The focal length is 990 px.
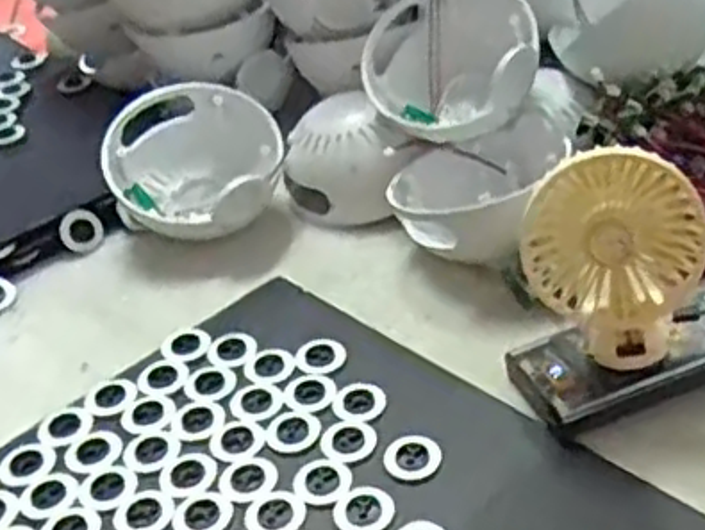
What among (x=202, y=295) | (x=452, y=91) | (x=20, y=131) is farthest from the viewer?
(x=20, y=131)

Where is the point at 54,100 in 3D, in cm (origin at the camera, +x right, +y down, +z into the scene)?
(-24.0, -13.3, 83.0)

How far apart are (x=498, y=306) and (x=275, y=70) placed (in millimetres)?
275

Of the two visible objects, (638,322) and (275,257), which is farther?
(275,257)

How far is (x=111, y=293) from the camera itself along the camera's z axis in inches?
25.81

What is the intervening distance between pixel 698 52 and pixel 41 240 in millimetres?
473

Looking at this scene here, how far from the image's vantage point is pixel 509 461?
48.9cm

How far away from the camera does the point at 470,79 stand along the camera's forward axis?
0.702 meters

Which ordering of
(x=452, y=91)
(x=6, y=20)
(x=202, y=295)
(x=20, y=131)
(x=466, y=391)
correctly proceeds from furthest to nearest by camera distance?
(x=6, y=20), (x=20, y=131), (x=452, y=91), (x=202, y=295), (x=466, y=391)

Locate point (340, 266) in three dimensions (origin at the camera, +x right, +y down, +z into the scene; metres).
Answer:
(-0.008, 0.001, 0.645)

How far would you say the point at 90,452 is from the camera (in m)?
0.525

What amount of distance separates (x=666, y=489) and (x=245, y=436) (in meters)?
0.214

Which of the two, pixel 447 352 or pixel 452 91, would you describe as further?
pixel 452 91

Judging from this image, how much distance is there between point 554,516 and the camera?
0.461m

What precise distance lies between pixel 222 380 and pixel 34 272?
184mm

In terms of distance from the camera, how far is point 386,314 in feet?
1.976

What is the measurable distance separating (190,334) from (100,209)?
0.153 metres

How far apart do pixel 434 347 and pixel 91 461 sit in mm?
195

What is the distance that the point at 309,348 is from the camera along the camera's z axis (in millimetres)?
572

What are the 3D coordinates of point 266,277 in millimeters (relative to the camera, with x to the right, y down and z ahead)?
(-55, 8, 648)

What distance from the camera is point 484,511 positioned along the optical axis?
467mm

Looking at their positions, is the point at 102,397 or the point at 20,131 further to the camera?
the point at 20,131

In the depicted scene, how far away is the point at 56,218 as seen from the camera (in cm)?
69.0
